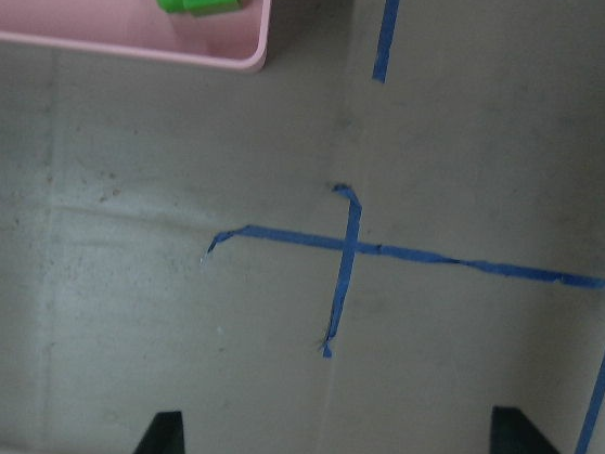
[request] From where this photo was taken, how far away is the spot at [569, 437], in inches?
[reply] 17.6in
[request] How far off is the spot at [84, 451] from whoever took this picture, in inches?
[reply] 17.9in
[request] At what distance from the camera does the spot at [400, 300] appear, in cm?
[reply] 42.8cm
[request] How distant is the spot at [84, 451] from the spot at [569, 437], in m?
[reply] 0.440m
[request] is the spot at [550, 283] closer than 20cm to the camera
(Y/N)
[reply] N
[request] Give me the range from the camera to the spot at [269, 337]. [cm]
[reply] 43.4cm
